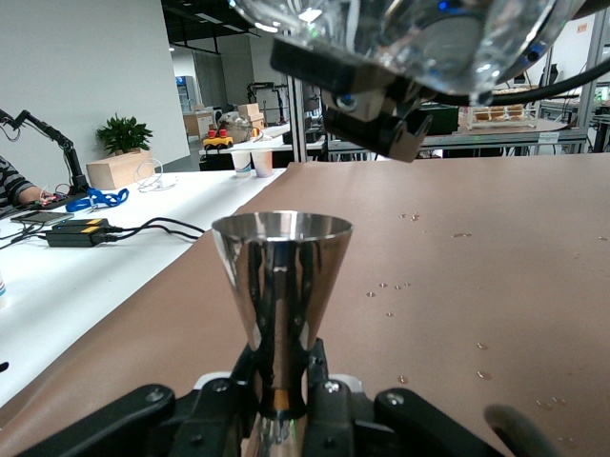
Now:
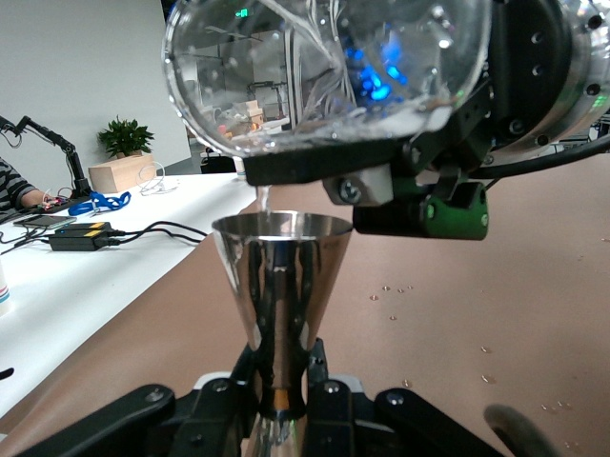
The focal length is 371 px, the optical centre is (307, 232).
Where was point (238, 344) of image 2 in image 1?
[237, 341]
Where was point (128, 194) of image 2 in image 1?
[126, 191]
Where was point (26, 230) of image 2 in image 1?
[23, 226]
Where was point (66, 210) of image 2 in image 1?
[63, 207]
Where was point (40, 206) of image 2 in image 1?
[37, 202]
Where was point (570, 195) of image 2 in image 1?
[568, 194]
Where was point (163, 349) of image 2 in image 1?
[159, 345]
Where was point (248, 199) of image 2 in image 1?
[246, 196]
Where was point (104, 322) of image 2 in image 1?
[100, 317]
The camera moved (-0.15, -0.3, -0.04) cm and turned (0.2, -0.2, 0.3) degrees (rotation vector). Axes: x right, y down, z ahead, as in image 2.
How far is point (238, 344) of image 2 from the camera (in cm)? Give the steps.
Match in image 1: (237, 341)
Lens distortion: small
Corrected for the turn = (237, 341) rotated by (-0.2, 0.2, -0.3) degrees = (239, 343)
Parallax in x = 239 - 238 = 1 px, too small to triangulate
Depth by eye ≈ 39.7 cm
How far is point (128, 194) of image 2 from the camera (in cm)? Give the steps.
Match in image 1: (126, 191)
Lens distortion: small
Corrected for the turn = (126, 191) rotated by (-0.2, 0.2, -0.3) degrees = (127, 193)
Parallax in x = 127 - 128 = -1 px, too small to triangulate
Depth by eye ≈ 113.8 cm
